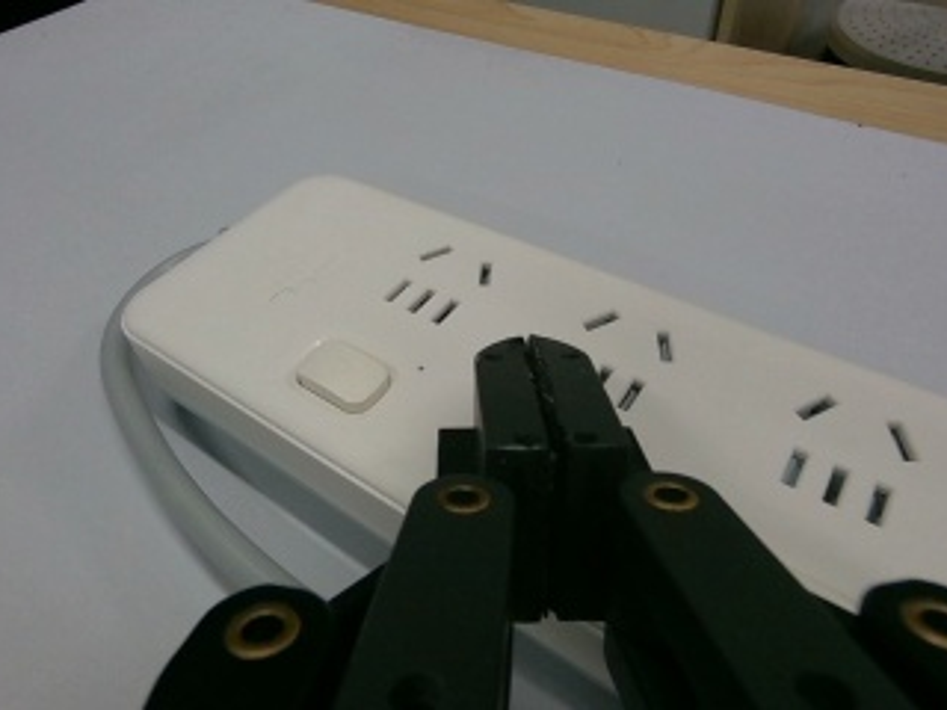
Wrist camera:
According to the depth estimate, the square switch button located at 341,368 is 12cm from the camera.
